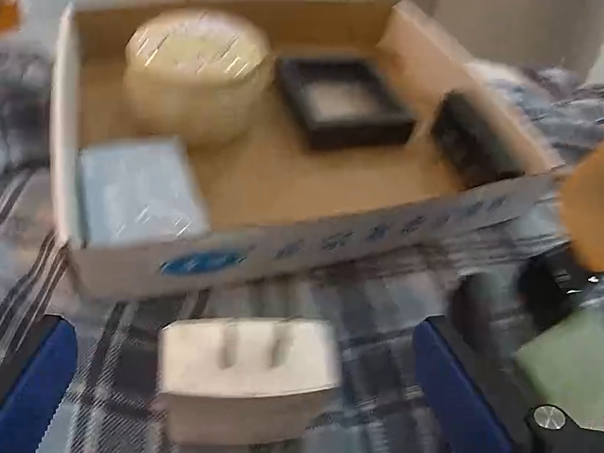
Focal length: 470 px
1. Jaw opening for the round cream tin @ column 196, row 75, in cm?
7.4 centimeters
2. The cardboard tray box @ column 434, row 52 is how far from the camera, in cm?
29.0 centimeters
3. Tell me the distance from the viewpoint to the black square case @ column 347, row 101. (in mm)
276 millimeters
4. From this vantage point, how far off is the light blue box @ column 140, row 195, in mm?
186 millimeters
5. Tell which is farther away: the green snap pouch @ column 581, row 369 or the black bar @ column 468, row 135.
The black bar
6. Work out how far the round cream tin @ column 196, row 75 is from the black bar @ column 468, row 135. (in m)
0.148 meters
